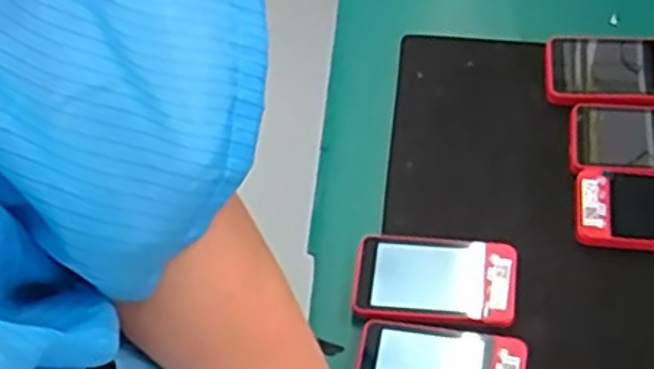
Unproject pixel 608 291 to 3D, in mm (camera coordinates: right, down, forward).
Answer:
(216, 83, 615)

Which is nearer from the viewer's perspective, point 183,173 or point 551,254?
point 183,173

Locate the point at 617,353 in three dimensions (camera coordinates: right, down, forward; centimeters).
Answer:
(21.6, 12.7, 59.4)

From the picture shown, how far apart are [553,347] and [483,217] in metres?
0.12

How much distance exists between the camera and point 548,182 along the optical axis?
664 mm

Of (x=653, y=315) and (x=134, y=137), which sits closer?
(x=134, y=137)

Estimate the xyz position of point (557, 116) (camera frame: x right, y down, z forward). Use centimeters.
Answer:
(19.7, -5.8, 69.0)

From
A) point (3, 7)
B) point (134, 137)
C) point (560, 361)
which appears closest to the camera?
point (3, 7)

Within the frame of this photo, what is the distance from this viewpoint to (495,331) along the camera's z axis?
0.59 meters

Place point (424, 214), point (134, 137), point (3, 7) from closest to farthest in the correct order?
1. point (3, 7)
2. point (134, 137)
3. point (424, 214)

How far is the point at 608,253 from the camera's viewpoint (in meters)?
0.62

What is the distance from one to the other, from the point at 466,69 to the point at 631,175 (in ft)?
0.56

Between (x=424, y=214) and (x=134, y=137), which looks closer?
(x=134, y=137)

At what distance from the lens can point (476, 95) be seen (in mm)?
705

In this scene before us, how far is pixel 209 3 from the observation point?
32.6cm

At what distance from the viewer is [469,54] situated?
0.72 metres

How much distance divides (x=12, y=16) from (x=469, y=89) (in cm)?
49.0

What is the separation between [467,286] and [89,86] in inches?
15.25

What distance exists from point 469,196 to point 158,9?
399 mm

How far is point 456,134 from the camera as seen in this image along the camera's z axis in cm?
69.0

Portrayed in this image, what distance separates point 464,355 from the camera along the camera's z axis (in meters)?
0.66

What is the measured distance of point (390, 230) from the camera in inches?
25.94
